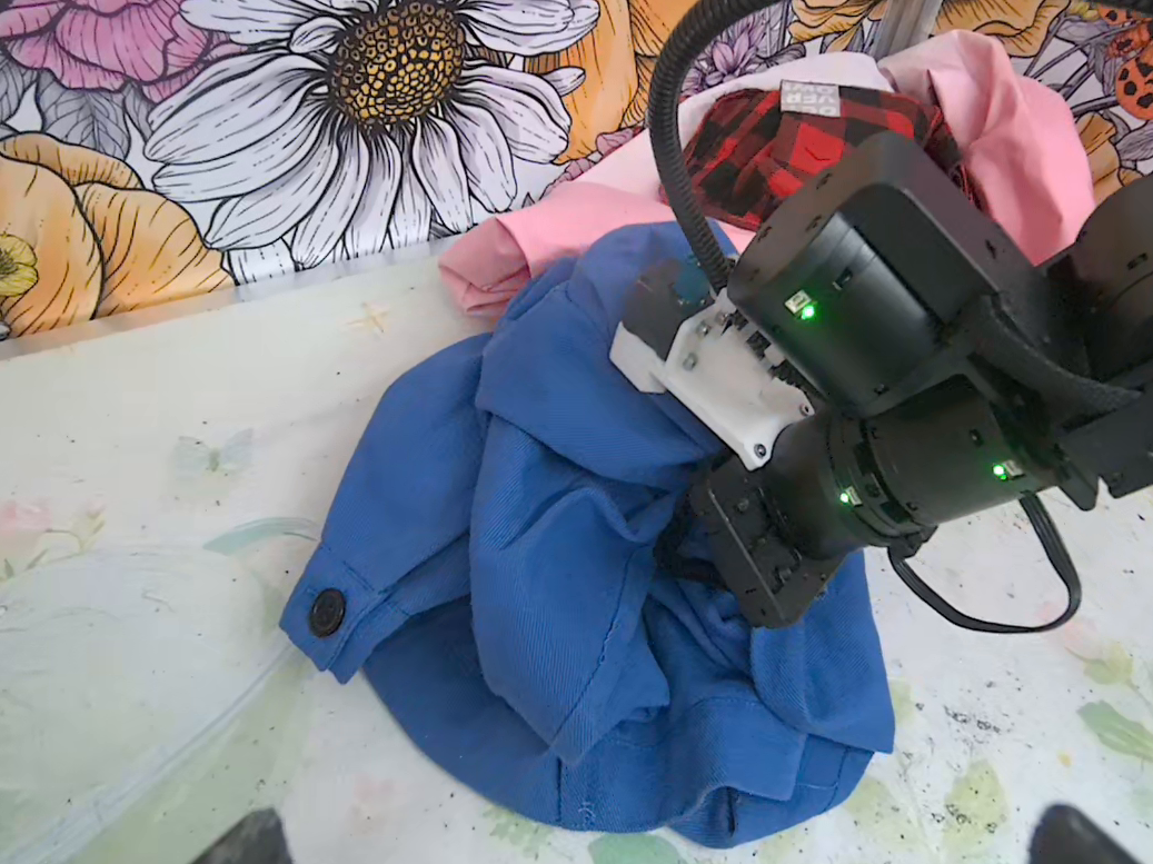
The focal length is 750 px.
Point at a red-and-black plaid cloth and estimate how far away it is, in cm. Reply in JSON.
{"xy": [762, 150], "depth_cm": 62.0}
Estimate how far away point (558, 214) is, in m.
0.53
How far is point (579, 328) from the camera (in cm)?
34.3
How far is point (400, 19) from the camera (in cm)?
52.1
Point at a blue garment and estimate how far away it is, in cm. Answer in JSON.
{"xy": [584, 683], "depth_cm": 31.7}
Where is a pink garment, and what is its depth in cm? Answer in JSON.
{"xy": [1014, 127], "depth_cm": 64.9}
